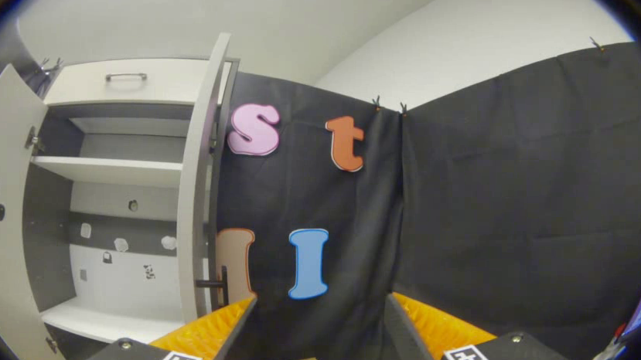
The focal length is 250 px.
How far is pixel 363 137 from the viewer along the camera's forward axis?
106.0 cm

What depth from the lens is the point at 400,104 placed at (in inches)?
49.16

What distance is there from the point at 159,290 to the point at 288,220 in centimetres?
53.4

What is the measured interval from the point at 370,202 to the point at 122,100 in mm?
952

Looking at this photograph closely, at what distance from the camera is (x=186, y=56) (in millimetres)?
472

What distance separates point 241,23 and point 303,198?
153.6 cm

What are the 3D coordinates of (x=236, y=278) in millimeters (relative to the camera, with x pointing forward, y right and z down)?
(771, -297, 393)

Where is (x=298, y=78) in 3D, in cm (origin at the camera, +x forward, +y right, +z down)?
(216.5, -20.8, -110.5)

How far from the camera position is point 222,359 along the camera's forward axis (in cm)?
6.8

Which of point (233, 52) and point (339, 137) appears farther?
point (233, 52)

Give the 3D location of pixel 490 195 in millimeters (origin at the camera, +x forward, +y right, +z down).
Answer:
(702, 586, 48)

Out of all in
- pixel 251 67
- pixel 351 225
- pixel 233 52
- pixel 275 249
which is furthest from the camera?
pixel 251 67

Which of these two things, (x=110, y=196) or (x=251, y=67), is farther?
(x=251, y=67)

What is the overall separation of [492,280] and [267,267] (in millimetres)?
805

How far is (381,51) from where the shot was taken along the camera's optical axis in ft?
4.80

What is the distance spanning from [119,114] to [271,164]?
55.6cm

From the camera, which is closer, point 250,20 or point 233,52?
point 250,20

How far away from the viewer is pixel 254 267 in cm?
80.6

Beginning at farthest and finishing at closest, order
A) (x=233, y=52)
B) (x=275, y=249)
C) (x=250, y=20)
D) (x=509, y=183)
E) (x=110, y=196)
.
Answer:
(x=233, y=52) > (x=250, y=20) > (x=275, y=249) > (x=509, y=183) > (x=110, y=196)

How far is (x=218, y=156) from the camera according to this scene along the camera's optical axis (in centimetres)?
48.2

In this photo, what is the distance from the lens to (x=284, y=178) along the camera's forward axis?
89.0 centimetres

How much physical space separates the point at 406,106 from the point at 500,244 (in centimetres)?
90.0

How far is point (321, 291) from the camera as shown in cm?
89.3
